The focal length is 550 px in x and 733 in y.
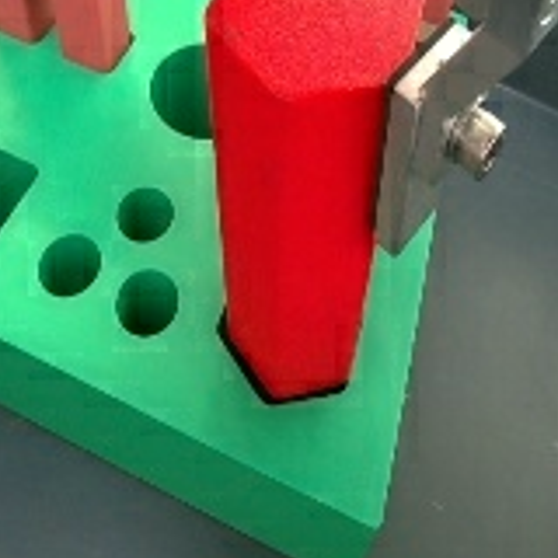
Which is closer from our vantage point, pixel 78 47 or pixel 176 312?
pixel 176 312

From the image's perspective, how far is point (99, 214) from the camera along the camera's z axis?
0.21 meters

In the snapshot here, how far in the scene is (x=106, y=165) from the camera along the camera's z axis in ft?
0.74

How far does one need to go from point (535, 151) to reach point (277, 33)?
26.9 centimetres

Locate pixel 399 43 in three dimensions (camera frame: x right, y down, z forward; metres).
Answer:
(0.026, -0.038, 0.113)

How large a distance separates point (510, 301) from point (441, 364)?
5.1 cm

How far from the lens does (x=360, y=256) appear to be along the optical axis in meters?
0.14

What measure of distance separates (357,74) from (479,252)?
0.20 m

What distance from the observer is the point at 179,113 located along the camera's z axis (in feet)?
0.94

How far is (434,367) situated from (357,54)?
0.550 ft

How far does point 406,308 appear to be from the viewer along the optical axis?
0.675ft

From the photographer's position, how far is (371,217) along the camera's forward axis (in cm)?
13.5

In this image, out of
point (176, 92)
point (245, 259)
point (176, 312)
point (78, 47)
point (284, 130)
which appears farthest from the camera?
point (176, 92)

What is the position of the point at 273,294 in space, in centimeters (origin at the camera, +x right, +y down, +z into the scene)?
(-0.1, 0.3, 14.7)

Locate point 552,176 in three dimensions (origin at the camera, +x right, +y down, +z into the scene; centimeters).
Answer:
(16.6, -4.7, 32.0)

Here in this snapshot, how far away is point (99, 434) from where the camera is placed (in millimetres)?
206

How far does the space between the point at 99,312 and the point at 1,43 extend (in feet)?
0.42

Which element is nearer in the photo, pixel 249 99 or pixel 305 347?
pixel 249 99

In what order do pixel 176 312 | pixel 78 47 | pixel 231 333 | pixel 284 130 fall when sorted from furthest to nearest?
pixel 78 47, pixel 176 312, pixel 231 333, pixel 284 130

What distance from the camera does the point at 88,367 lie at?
0.18m

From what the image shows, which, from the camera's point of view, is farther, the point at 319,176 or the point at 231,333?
the point at 231,333

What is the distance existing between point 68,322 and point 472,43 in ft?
0.49

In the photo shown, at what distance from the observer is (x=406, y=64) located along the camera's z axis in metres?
0.11
